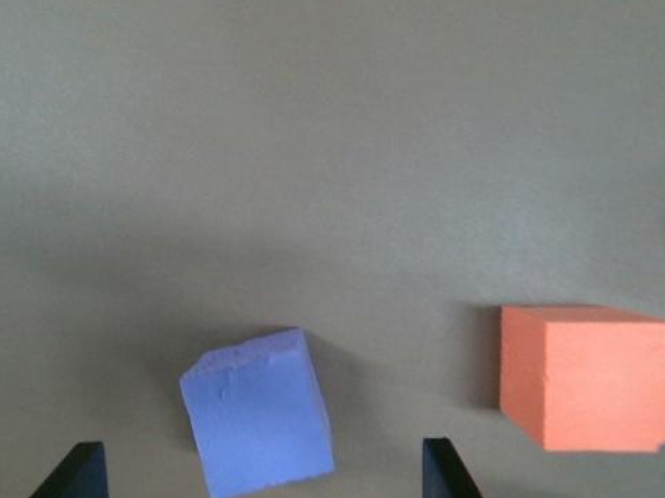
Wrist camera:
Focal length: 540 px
The surface at [384, 246] and the surface at [310, 373] sit about 0.082 m from each other.
From the surface at [41, 341] to the surface at [540, 491] it is 0.296 m.
In camera coordinates, the surface at [224, 227] has a depth of 0.302 m.
In this image, the depth of the surface at [41, 341] is roughly 0.298 m.
The straight-line distance between the surface at [224, 227] and the surface at [266, 49] is 0.103 m.
The surface at [310, 373] has a depth from the camera of 0.274 m.
Measured from the camera, the surface at [540, 491] is 0.308 m away.
